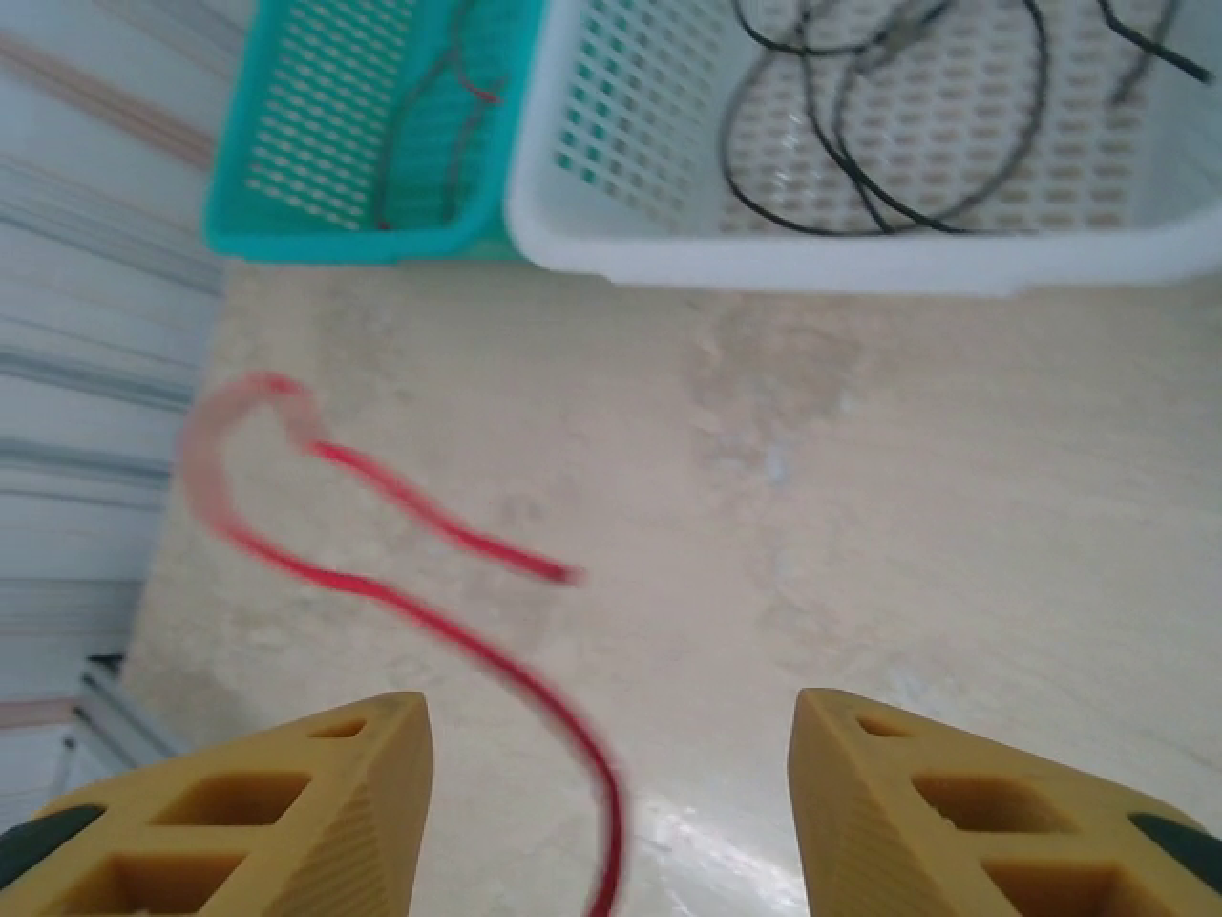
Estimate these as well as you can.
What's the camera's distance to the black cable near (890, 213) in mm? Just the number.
327
